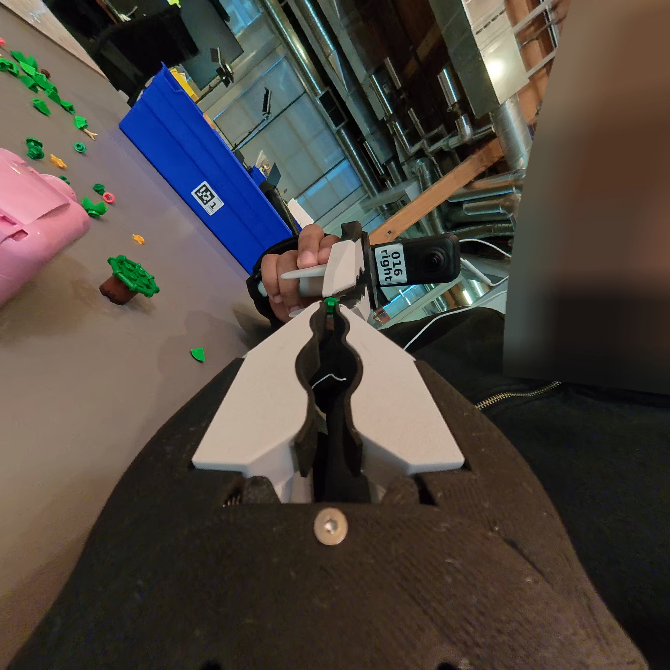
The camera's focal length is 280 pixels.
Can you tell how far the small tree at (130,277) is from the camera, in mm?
Maybe 163 millimetres.

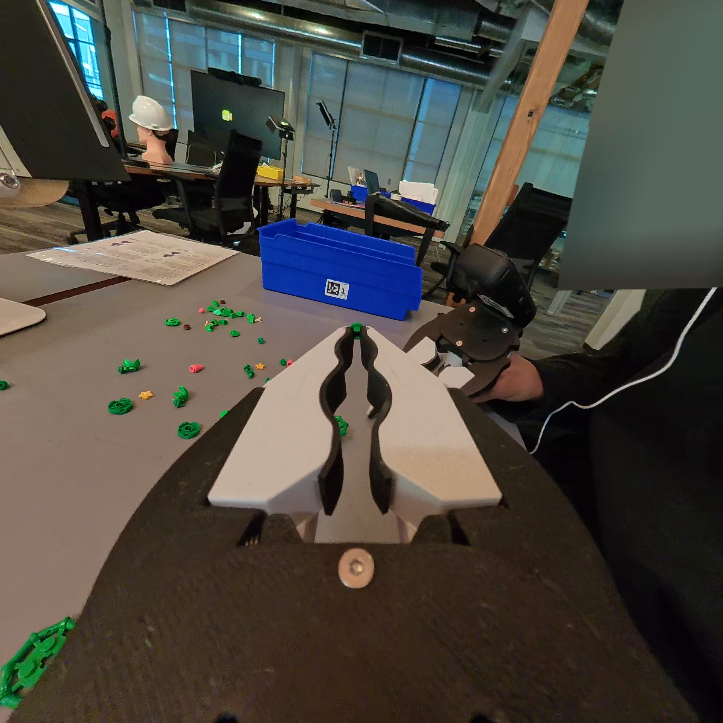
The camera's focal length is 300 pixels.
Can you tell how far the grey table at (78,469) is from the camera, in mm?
Maybe 204 millimetres.

